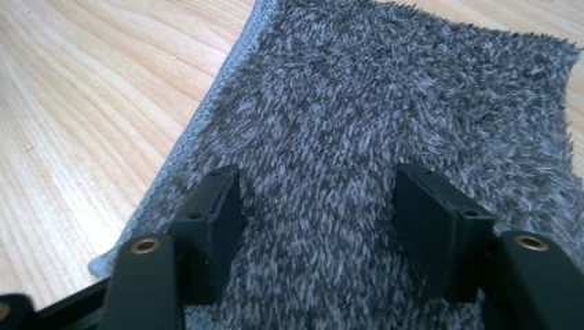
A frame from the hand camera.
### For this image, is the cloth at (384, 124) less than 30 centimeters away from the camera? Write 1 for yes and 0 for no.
1

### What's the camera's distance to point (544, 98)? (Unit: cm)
Close to 12.4 centimeters.

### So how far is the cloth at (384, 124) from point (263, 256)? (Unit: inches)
That's roughly 2.6 inches.

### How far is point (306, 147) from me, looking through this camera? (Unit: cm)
It's roughly 10.5 centimeters from the lens.

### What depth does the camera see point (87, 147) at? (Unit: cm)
It's 12.6 centimeters away.

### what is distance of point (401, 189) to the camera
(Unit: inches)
Maybe 3.5 inches.

